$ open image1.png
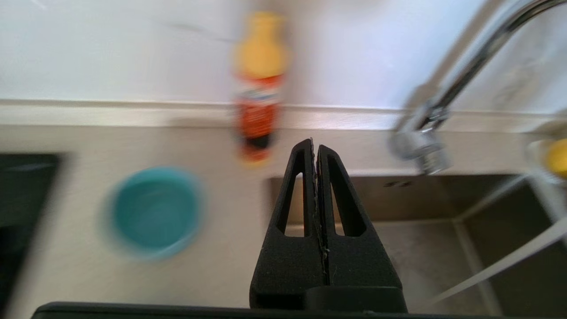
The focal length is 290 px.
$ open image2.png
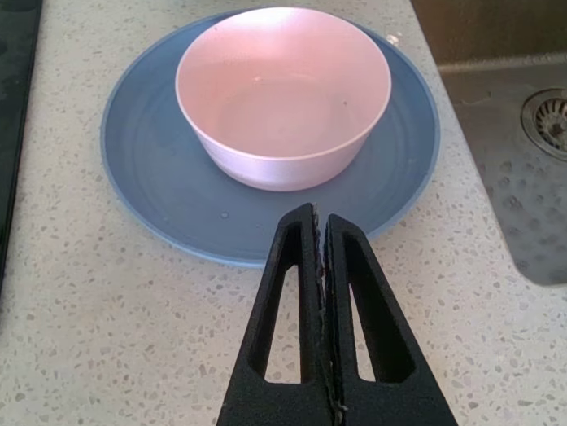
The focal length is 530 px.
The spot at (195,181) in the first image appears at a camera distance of 43 cm.
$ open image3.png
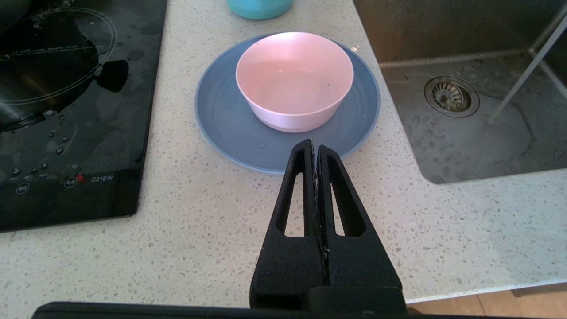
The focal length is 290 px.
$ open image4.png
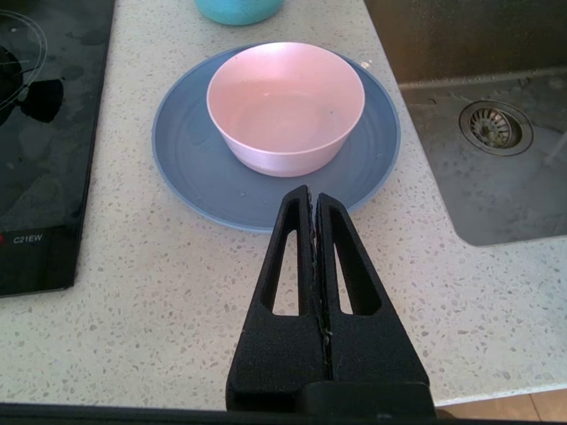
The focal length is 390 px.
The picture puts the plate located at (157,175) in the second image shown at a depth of 30 cm.
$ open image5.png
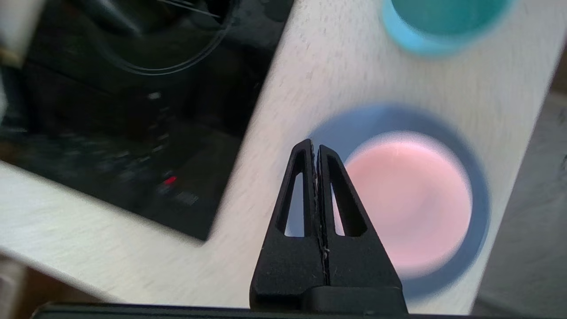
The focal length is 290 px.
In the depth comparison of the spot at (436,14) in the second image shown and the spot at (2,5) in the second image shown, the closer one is the spot at (2,5) in the second image shown.
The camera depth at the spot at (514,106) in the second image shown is 68 cm.
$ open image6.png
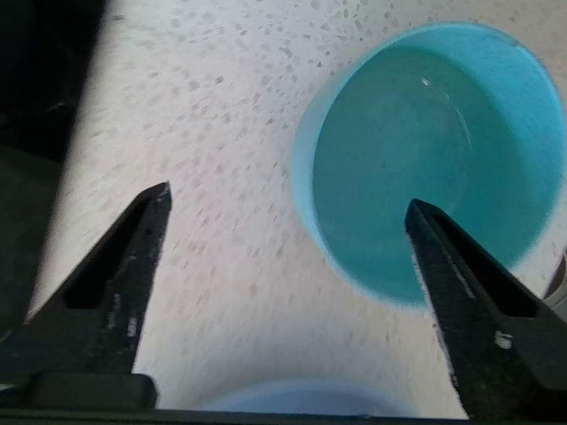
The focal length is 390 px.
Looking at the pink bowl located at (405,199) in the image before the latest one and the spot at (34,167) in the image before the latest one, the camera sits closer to the pink bowl located at (405,199) in the image before the latest one.
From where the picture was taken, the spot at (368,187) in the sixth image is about 20 cm away.
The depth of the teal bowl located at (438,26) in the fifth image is 31 cm.
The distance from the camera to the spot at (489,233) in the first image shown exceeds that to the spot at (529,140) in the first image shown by 9 cm.
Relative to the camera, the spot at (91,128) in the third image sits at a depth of 32 cm.
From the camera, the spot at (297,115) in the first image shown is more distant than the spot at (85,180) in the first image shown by 9 cm.
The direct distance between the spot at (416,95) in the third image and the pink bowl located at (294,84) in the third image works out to 43 cm.
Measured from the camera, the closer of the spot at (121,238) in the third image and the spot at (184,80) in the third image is the spot at (121,238) in the third image.
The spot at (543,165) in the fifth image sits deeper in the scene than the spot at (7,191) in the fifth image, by 16 cm.
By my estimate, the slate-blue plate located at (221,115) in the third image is 31 cm from the camera.
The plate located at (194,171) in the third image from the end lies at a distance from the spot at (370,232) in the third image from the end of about 14 cm.
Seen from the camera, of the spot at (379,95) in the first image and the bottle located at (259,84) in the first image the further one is the spot at (379,95) in the first image.
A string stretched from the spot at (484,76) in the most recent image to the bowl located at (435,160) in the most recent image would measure 4 cm.
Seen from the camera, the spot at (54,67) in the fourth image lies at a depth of 38 cm.
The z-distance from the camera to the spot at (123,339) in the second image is 27 cm.
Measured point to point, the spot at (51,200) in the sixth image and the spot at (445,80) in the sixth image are 19 cm apart.
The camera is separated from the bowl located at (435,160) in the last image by 20 cm.
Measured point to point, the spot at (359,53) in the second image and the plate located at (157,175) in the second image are 14 cm apart.
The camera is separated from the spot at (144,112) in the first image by 46 cm.
